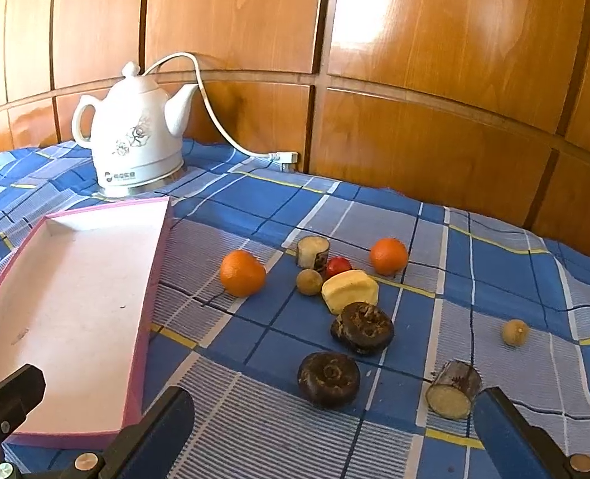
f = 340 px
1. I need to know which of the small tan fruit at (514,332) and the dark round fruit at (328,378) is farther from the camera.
the small tan fruit
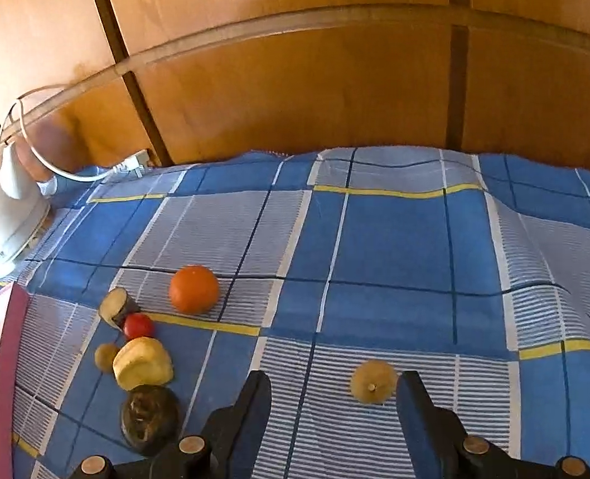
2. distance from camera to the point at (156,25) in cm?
about 31.8 cm
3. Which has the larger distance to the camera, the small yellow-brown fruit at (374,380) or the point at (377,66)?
the point at (377,66)
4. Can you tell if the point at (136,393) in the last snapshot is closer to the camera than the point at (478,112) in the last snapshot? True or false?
true
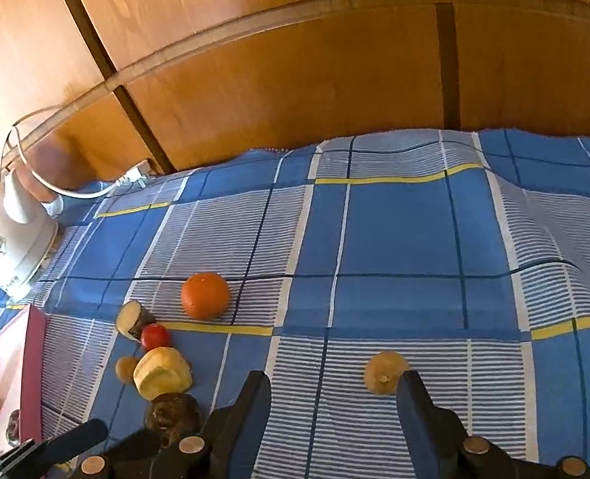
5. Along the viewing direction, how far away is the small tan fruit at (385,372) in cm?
about 17.5 cm
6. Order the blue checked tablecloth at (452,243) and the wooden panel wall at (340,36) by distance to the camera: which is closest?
the blue checked tablecloth
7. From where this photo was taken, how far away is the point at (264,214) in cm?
about 32.3 cm
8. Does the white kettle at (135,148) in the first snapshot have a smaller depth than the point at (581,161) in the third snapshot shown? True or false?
false
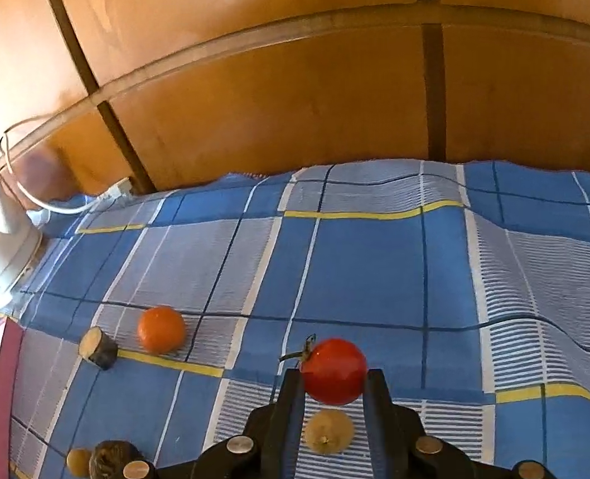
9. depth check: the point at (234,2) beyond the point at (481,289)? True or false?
true
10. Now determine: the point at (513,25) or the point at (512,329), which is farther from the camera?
the point at (513,25)
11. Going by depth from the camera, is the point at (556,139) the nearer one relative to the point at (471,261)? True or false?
false
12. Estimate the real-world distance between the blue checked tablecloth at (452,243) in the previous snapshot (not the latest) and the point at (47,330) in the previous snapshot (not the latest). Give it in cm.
about 43.3 cm
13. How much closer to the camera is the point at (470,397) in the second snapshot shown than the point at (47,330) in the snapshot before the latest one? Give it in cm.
15.0 cm
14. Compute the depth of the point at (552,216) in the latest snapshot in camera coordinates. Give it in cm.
about 23.8 cm
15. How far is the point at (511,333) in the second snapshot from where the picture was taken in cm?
about 18.7 cm
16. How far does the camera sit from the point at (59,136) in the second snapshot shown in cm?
about 45.8 cm
